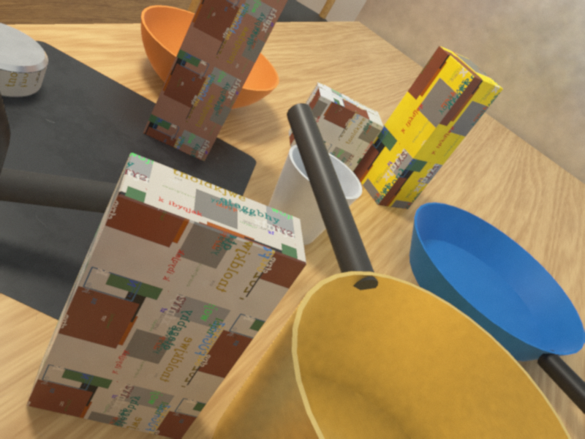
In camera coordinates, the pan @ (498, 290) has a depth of 28.8 in.
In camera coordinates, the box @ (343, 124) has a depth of 29.0 in.
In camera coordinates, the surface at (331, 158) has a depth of 23.7 in.
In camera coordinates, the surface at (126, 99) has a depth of 24.9 in.
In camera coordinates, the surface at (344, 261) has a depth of 15.5 in.
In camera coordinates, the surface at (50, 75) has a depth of 23.3 in.
